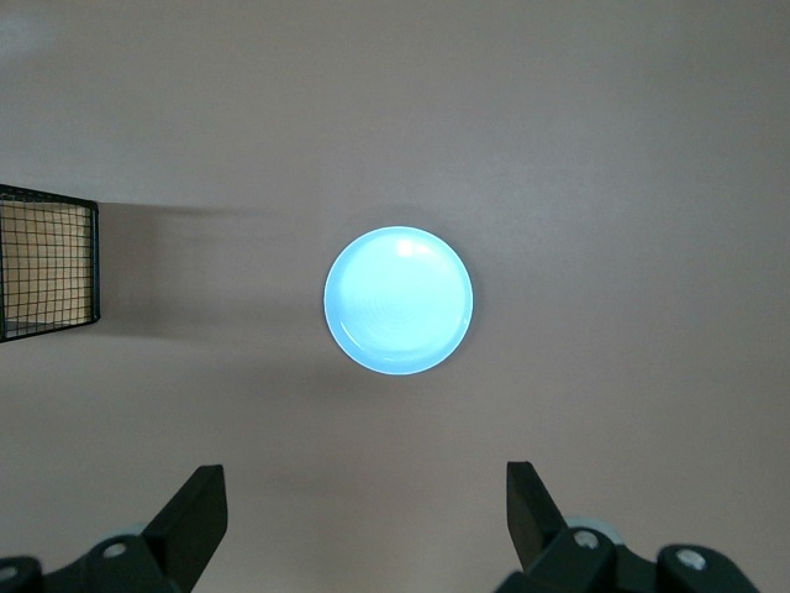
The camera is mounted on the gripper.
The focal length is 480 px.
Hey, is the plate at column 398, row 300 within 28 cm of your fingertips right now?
no
